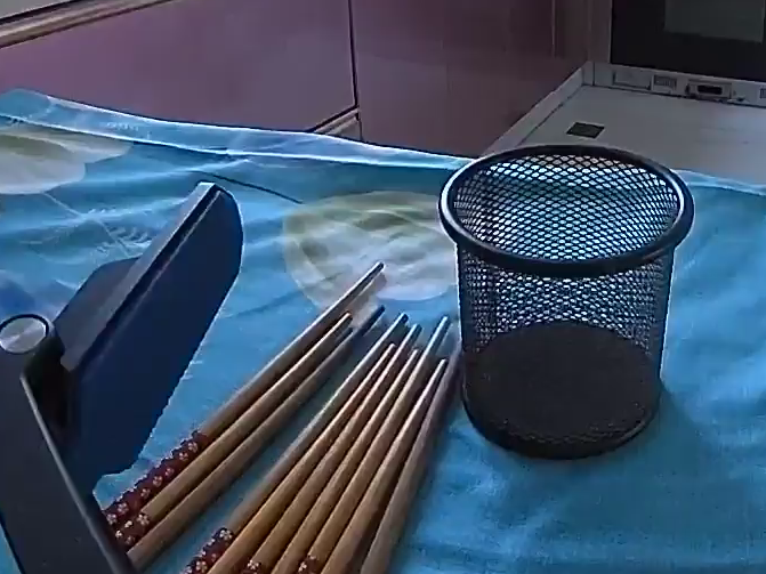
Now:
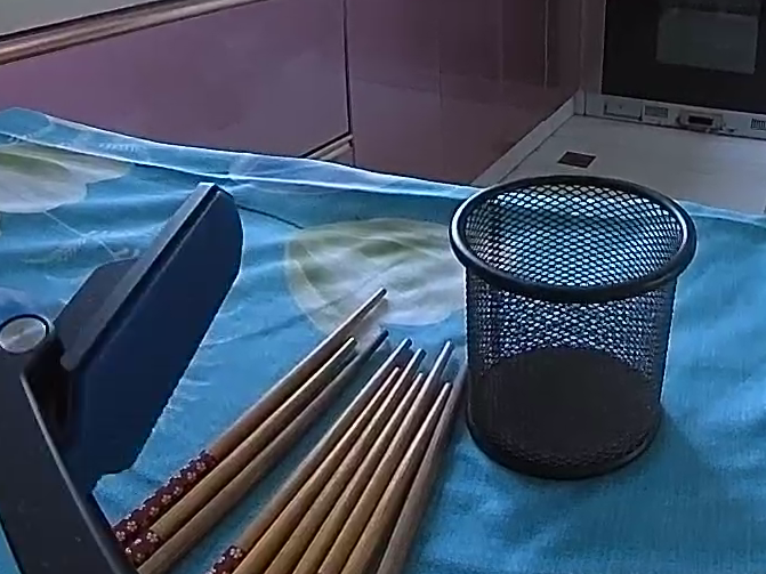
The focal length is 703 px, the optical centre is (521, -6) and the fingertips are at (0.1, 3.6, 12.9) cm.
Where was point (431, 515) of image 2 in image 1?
[424, 496]
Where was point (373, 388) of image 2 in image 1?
[368, 365]
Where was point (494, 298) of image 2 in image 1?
[488, 272]
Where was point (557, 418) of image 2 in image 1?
[553, 396]
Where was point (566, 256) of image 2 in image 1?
[563, 227]
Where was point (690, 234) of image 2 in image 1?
[687, 205]
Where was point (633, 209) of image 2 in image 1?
[629, 179]
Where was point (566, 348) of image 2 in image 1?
[560, 324]
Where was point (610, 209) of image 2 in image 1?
[606, 179]
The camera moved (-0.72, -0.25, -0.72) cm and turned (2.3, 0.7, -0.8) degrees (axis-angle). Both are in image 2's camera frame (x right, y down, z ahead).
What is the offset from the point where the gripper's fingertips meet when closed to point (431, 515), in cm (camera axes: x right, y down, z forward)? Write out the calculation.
Match in image 1: (424, 496)
Lens distortion: too large to triangulate
Depth ≈ 20.1 cm
Right of the camera ≈ -3.2 cm
Down from the camera ≈ 18.8 cm
Offset = (right, down, depth) - fingertips = (-3.2, 18.8, 20.1) - (0.1, 3.6, 12.9) = (-3.3, 15.2, 7.2) cm
Is that point where the fingertips would close? no
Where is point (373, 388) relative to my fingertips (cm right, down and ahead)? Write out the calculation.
Match in image 1: (368, 365)
Lens distortion: large, but it has little effect on this depth
Without the rotation = (368, 365) rotated by (-2.3, -0.7, 0.8) degrees = (350, 401)
Shift in x = 350 - 373 = -23 px
Pixels from centre = 350 - 521 = -171 px
Depth = (focal length · move right - pixels from centre · move ahead) / shift = (703 · (-0.72) - (-171) · (-0.72)) / (-23) = (-506.16 - 123.12) / (-23) = -629.28 / (-23) = 27.4 cm
Right of the camera ≈ -6.6 cm
Down from the camera ≈ 17.7 cm
Offset = (right, down, depth) - fingertips = (-6.6, 17.7, 27.4) - (0.1, 3.6, 12.9) = (-6.7, 14.1, 14.5) cm
Is that point where the fingertips would close? no
